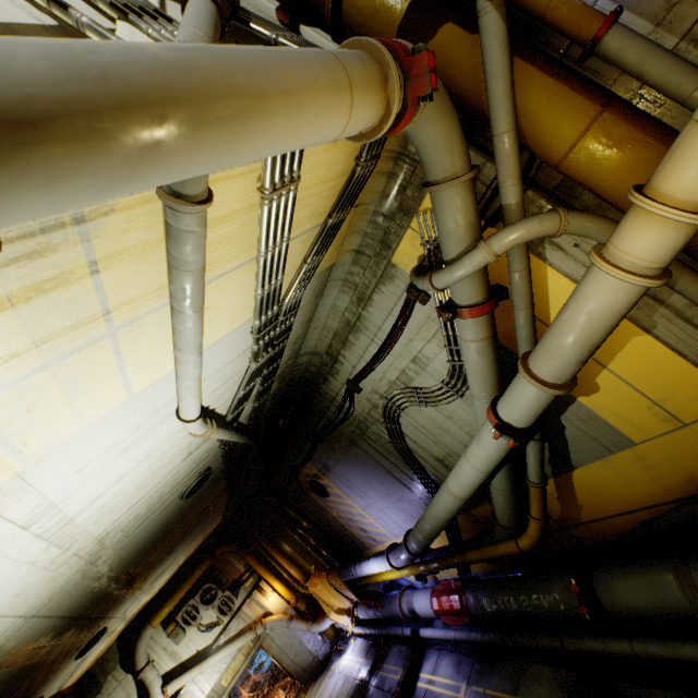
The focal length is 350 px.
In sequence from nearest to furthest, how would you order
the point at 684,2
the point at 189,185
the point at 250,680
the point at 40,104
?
1. the point at 40,104
2. the point at 189,185
3. the point at 684,2
4. the point at 250,680

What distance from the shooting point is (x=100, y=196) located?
134 centimetres

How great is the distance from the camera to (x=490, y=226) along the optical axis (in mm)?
4449

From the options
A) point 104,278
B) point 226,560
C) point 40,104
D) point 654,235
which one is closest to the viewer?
point 40,104

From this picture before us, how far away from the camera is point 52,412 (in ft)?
8.75

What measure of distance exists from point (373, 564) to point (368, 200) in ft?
31.7

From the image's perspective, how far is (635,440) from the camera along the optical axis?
16.4 feet

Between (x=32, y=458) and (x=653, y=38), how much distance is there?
6605mm

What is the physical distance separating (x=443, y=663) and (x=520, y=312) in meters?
8.99

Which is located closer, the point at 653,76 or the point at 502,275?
the point at 653,76

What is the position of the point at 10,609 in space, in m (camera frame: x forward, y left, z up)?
(4.27, 4.14, -3.18)

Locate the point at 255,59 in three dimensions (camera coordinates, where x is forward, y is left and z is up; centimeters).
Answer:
(167, 45, 139)

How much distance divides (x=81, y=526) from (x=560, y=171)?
7.00 m

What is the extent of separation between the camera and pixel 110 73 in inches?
46.9

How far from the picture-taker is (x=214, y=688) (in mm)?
13297

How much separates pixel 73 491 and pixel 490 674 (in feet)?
27.6

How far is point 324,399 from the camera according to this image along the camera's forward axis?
349 inches

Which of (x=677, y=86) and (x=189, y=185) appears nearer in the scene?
(x=189, y=185)

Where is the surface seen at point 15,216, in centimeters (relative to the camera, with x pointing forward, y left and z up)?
(114, 109, 43)

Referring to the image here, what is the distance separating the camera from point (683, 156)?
2.46m

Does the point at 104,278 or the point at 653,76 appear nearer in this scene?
the point at 104,278

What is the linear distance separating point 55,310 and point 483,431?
4.88 m

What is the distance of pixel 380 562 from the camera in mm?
9617
